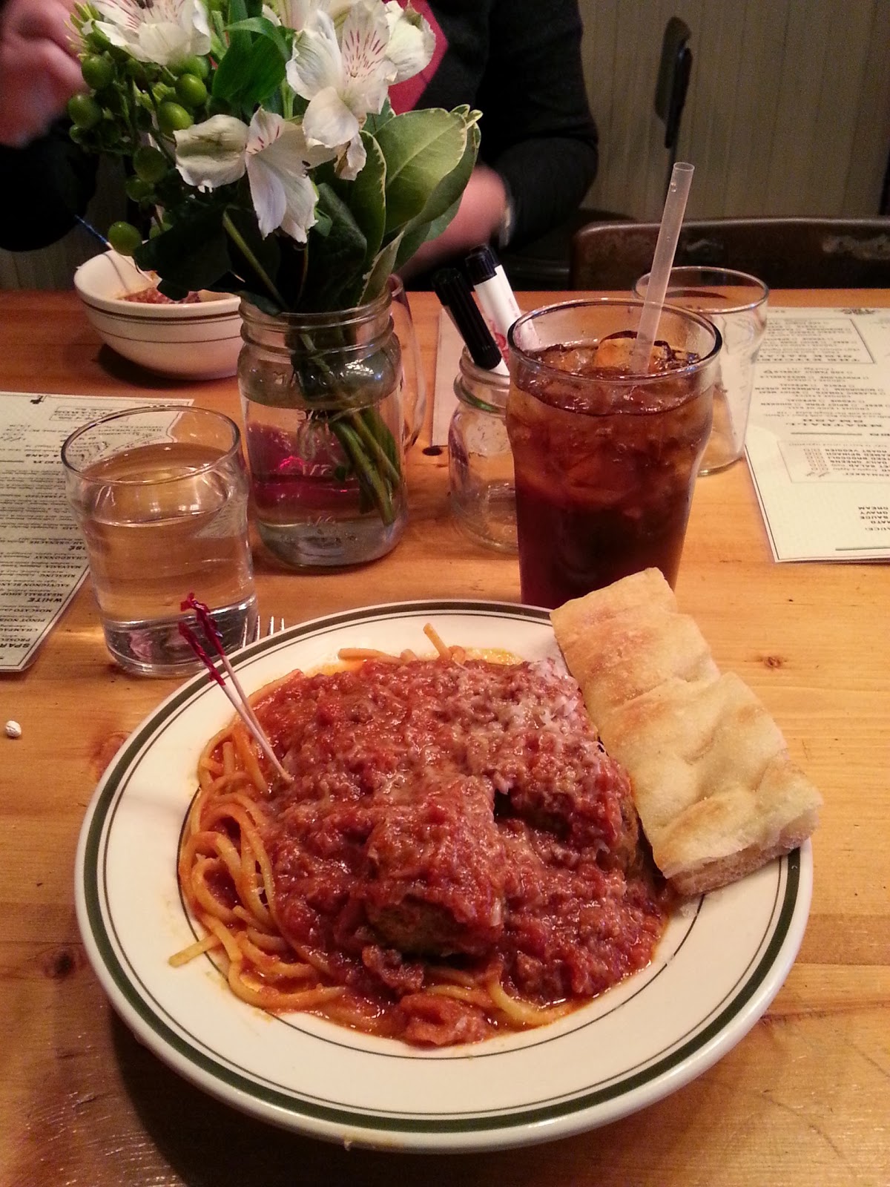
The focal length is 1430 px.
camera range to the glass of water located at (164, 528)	63.3 cm
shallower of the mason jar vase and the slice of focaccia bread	The slice of focaccia bread
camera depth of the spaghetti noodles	48.4 cm
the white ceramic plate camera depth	45.1 cm
